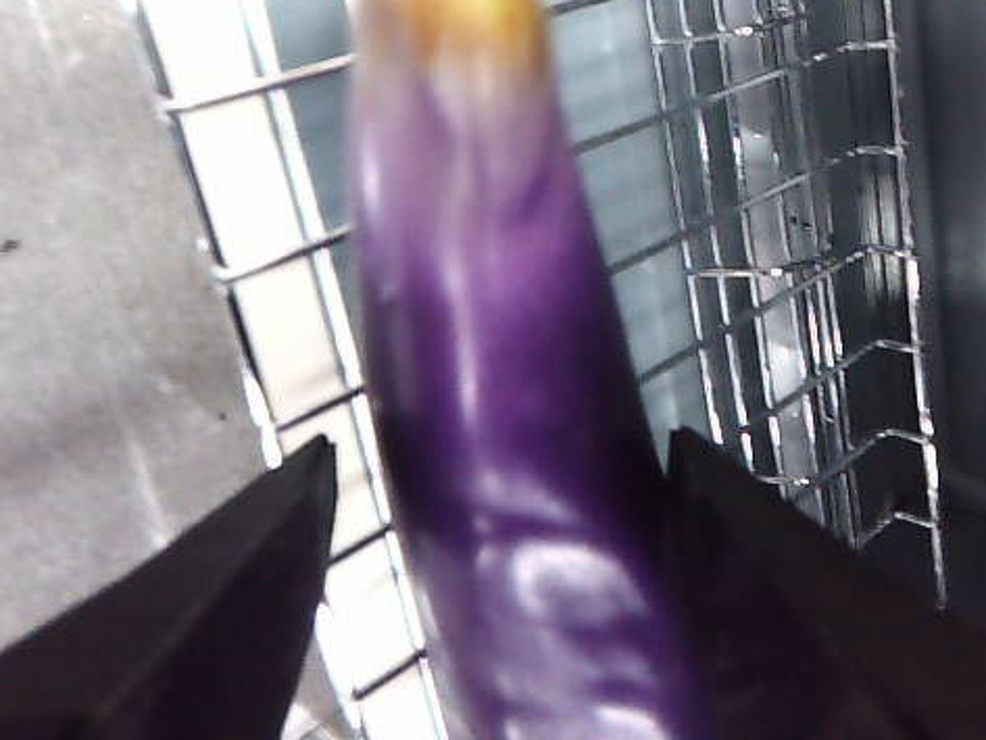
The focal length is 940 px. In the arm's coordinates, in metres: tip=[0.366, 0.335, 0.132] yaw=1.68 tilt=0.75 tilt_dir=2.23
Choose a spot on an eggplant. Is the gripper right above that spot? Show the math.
Eggplant: at (505, 365)
Spot straight below the gripper: (507, 462)
Offset right in the image ≈ -0.008 m
Offset up in the image ≈ 0.014 m
Image right, in the arm's axes = (cos(yaw), sin(yaw)) = (cos(1.68), sin(1.68)) = (-0.109, 0.994)
Image up, in the arm's axes = (-sin(yaw), cos(yaw)) = (-0.994, -0.109)
Move = offset right × image right + offset up × image up = -0.008 × (-0.109, 0.994) + 0.014 × (-0.994, -0.109) = (-0.013, -0.009) m
Goal = tip + move = (0.366, 0.335) + (-0.013, -0.009) = (0.353, 0.326) m
Distance to move = √((-0.013)² + (-0.009)²) = 0.016 m
Lined up (within 0.02 m)? 0.016 < 0.02, so yes
